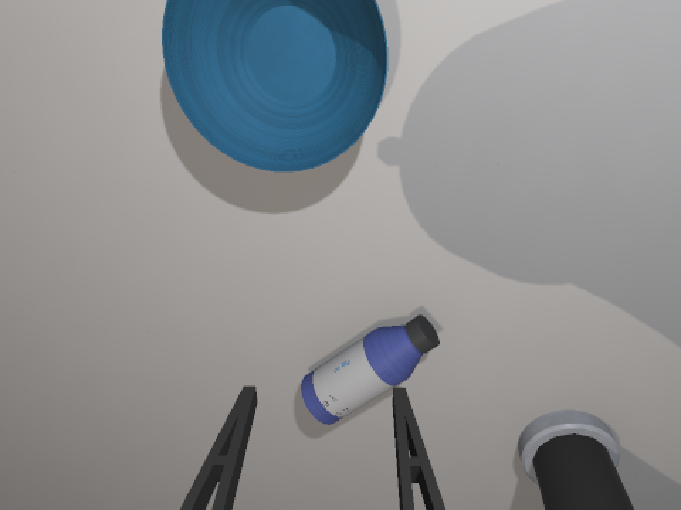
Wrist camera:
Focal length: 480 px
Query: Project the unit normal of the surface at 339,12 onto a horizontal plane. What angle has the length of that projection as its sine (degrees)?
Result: 43
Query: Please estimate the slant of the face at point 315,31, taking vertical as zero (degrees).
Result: 90
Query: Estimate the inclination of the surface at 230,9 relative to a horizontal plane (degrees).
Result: 43
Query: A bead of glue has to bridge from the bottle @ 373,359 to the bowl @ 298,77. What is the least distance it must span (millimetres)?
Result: 153
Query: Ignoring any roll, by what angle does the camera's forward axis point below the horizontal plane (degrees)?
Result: 63
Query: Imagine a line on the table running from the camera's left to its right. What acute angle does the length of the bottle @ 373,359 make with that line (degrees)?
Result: 42
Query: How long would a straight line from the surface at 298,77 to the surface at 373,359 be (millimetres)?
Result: 227
